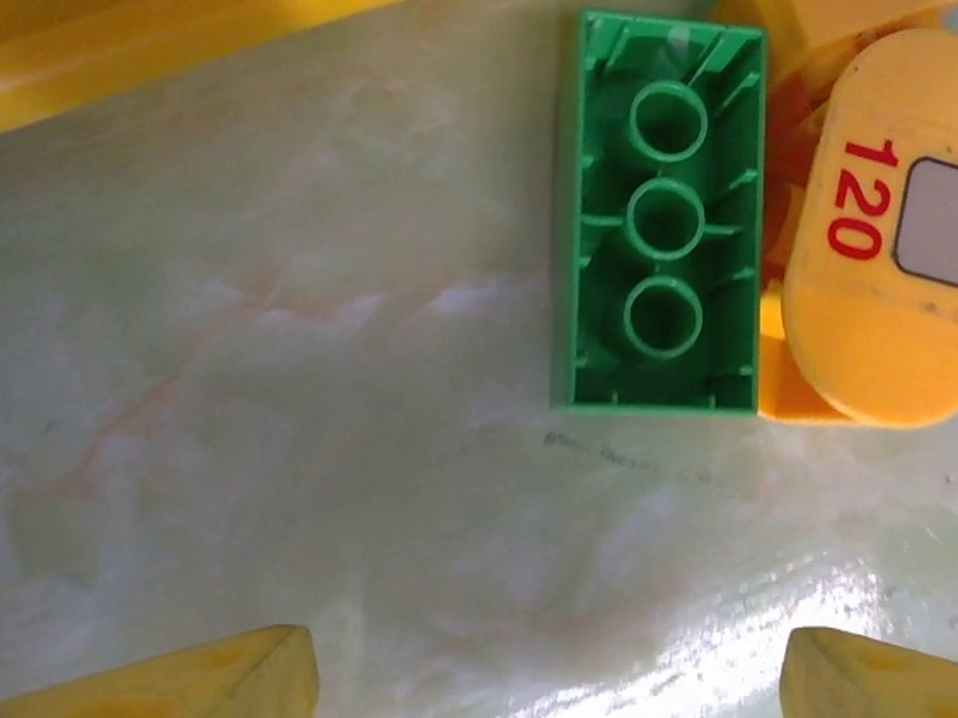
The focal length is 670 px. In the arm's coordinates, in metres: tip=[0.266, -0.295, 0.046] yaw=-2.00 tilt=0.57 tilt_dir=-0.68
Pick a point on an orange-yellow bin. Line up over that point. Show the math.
Orange-yellow bin: pixel (150, 41)
Going straight down, the gripper lands at: (522, 573)
Gap right in the image ≈ -0.054 m
Gap up in the image ≈ 0.077 m
Image right, in the arm's axes = (cos(yaw), sin(yaw)) = (cos(-2.00), sin(-2.00)) = (-0.416, -0.909)
Image up, in the arm's axes = (-sin(yaw), cos(yaw)) = (0.909, -0.416)
Move = gap right × image right + gap up × image up = -0.054 × (-0.416, -0.909) + 0.077 × (0.909, -0.416) = (0.092, 0.017) m
Target = tip + move = (0.266, -0.295) + (0.092, 0.017) = (0.358, -0.278) m
Distance to move = √(0.092² + 0.017²) = 0.094 m
Lined up before the move (within 0.02 m)? 0.094 ≥ 0.02, so no
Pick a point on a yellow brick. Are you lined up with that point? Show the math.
Yellow brick: pixel (805, 34)
Going straight down, the gripper lands at: (522, 573)
Gap right in the image ≈ 0.039 m
Gap up in the image ≈ 0.088 m
Image right, in the arm's axes = (cos(yaw), sin(yaw)) = (cos(-2.00), sin(-2.00)) = (-0.416, -0.909)
Image up, in the arm's axes = (-sin(yaw), cos(yaw)) = (0.909, -0.416)
Move = gap right × image right + gap up × image up = 0.039 × (-0.416, -0.909) + 0.088 × (0.909, -0.416) = (0.064, -0.072) m
Target = tip + move = (0.266, -0.295) + (0.064, -0.072) = (0.330, -0.367) m
Distance to move = √(0.064² + (-0.072)²) = 0.096 m
Lined up (within 0.02 m)? 0.096 ≥ 0.02, so no
